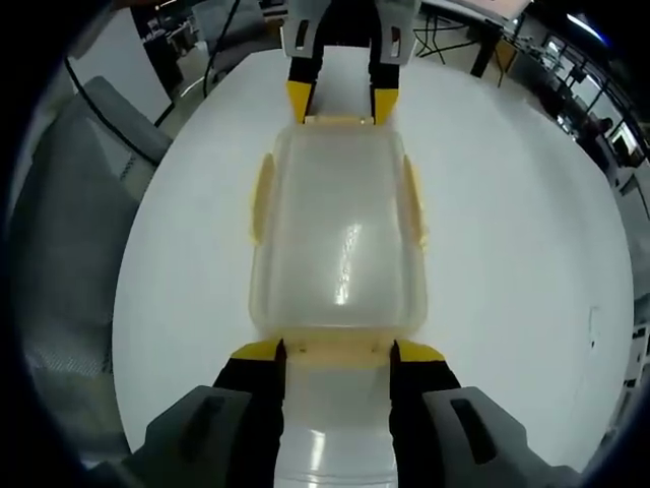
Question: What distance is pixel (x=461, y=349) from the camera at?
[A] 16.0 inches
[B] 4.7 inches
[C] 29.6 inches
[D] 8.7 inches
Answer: B

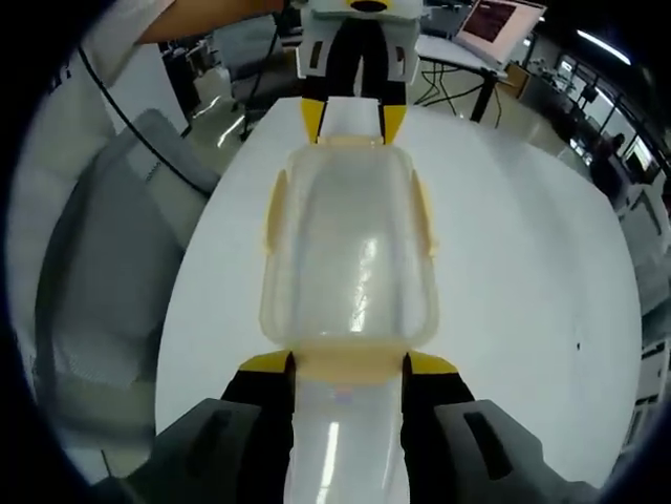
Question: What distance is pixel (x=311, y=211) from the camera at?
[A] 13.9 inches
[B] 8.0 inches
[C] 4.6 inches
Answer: B

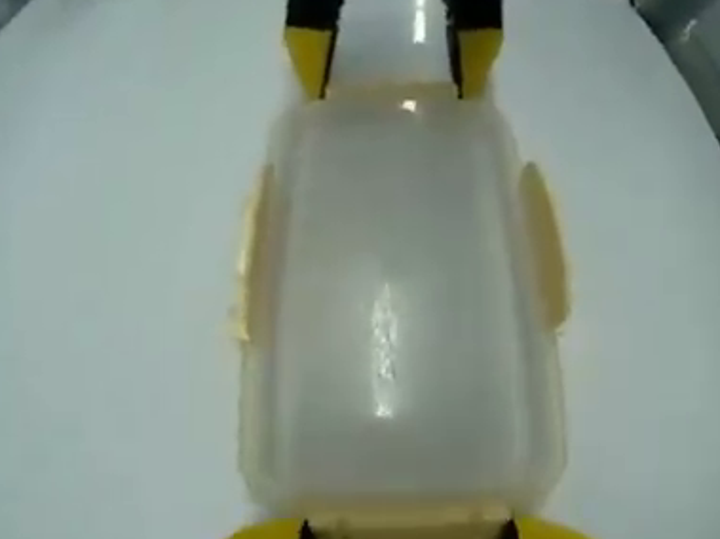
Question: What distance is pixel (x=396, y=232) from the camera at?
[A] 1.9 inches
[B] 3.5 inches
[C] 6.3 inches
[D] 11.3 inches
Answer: C

